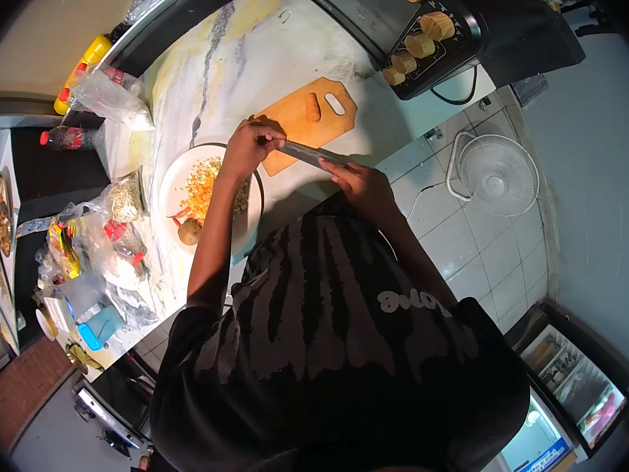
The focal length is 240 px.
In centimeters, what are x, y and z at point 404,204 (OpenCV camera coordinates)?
(55.9, -20.0, 143.4)

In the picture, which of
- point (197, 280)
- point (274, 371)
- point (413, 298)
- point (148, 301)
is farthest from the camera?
point (148, 301)

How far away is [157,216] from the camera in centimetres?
51.1

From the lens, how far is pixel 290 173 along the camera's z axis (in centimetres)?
48.9

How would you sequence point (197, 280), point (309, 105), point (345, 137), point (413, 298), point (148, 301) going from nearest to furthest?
1. point (413, 298)
2. point (197, 280)
3. point (309, 105)
4. point (345, 137)
5. point (148, 301)

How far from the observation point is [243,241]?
1.695ft

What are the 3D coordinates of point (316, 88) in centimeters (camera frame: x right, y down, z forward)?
(0.5, -31.5, 44.7)

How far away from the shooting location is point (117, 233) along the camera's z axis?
491 millimetres

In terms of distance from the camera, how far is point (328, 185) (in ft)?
1.661

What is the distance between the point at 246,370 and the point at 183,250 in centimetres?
45.9

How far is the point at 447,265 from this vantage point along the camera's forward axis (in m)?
1.560

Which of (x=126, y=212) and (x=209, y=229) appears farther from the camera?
(x=126, y=212)

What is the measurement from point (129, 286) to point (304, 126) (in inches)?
25.46

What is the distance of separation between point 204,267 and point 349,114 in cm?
41.4

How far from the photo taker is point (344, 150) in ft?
1.601

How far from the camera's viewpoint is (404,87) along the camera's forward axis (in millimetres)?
398

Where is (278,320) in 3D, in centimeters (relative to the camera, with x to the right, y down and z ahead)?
(-3.4, 7.9, 21.5)

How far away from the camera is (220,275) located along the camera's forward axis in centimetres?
40.9

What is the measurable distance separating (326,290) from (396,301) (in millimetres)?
75

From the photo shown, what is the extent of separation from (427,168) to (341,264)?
4.391 feet

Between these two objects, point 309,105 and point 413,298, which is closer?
point 413,298

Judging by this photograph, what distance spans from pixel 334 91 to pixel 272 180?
235 mm
